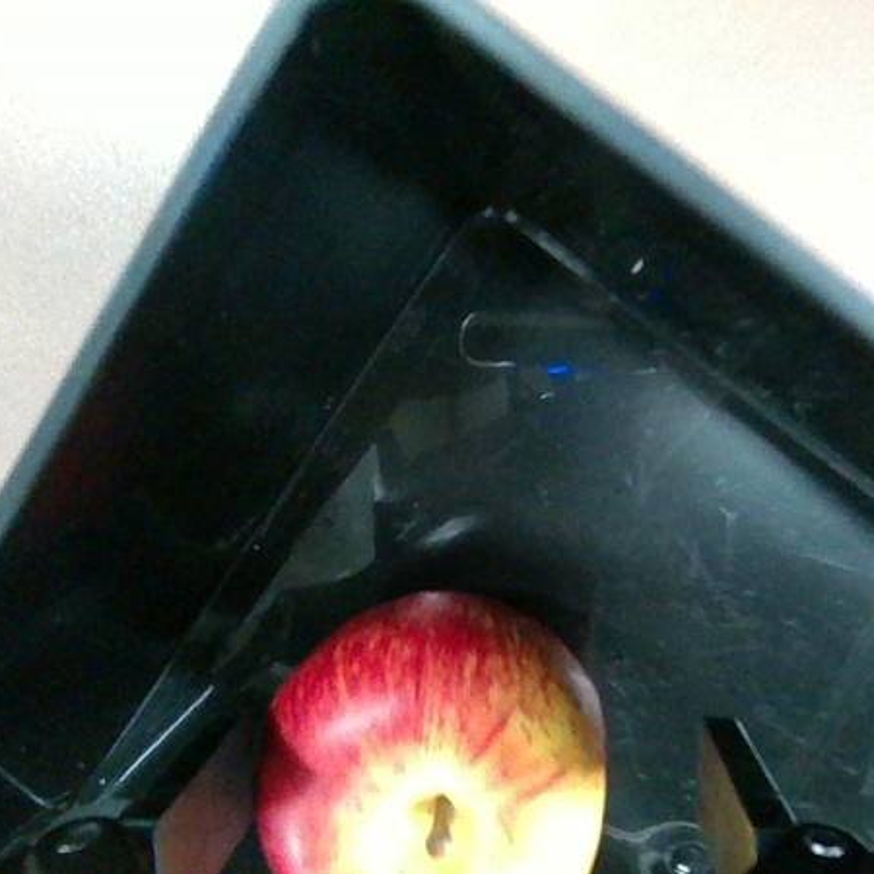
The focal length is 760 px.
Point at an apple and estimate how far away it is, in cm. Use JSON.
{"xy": [434, 764], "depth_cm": 13.6}
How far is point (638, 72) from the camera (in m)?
0.175
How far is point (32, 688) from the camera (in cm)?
14.1
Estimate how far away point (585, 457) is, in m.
0.191
